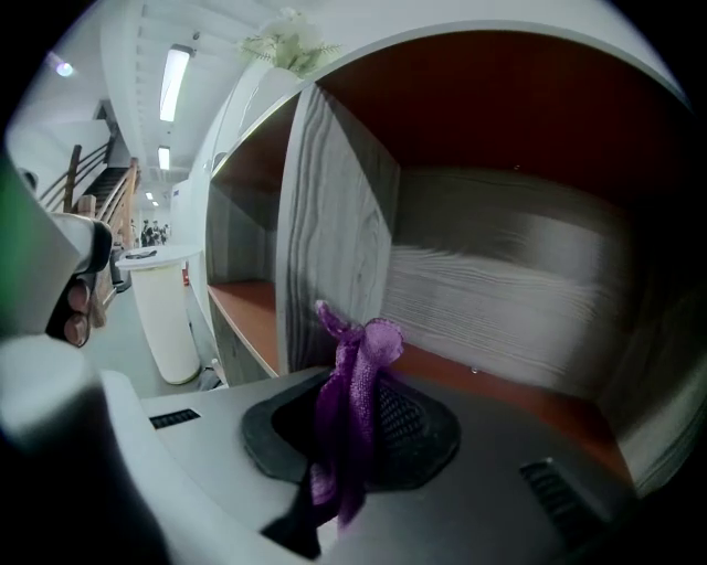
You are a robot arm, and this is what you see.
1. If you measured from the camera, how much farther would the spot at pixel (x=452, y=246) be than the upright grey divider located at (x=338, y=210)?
2.0 inches.
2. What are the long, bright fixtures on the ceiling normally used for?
They are used to light up the room.
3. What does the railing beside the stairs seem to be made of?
Wood
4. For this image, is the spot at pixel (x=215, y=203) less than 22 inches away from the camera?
Yes.
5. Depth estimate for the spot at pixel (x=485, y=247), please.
5.4 inches.
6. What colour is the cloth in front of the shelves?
Purple
